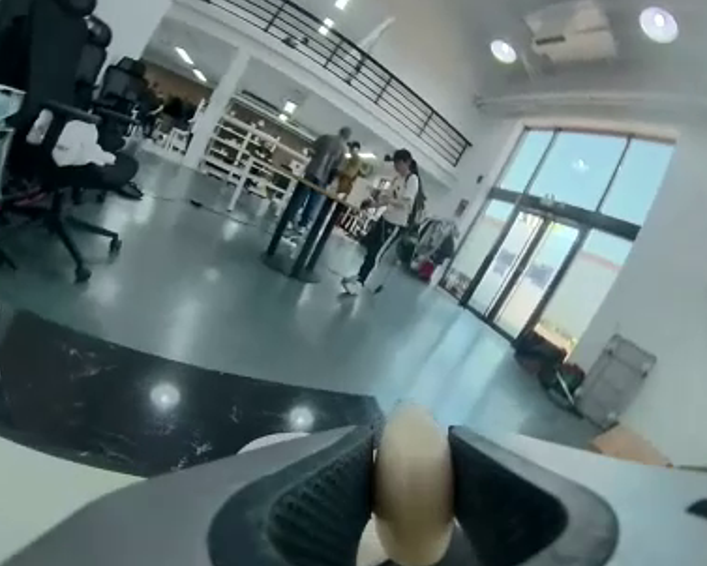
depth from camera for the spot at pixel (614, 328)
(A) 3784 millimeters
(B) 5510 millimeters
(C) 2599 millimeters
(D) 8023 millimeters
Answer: (C) 2599 millimeters
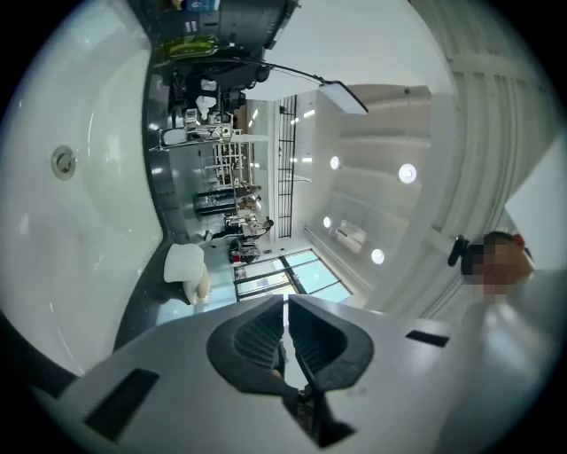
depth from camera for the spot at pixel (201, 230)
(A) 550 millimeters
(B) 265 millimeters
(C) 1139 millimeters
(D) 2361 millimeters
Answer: (D) 2361 millimeters
